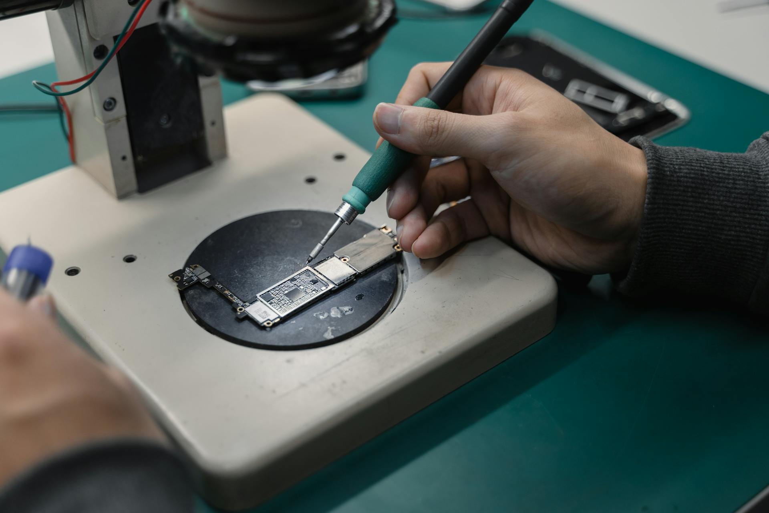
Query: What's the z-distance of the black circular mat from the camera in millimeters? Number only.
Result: 498
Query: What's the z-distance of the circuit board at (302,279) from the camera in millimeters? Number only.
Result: 488
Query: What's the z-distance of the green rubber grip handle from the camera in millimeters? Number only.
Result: 504
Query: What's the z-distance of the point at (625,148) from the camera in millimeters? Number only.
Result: 516
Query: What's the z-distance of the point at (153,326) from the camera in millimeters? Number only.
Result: 468
